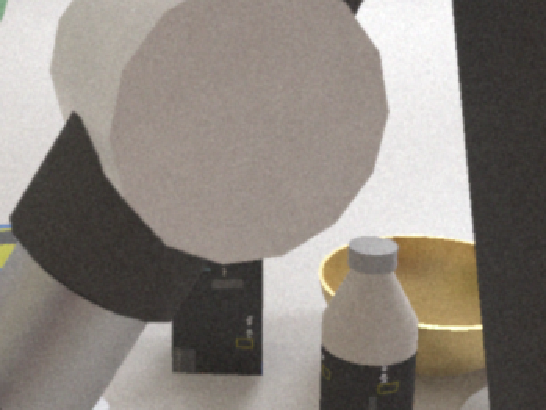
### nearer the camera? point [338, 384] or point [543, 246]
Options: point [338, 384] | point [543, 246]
point [543, 246]

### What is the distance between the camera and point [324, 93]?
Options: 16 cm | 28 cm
28 cm

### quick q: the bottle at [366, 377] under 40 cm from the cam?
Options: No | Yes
No

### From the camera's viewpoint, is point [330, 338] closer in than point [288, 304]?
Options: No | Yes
Yes

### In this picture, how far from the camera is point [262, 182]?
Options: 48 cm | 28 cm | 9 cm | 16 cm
28 cm

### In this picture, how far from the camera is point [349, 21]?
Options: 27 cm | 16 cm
27 cm

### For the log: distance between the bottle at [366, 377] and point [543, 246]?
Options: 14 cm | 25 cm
25 cm

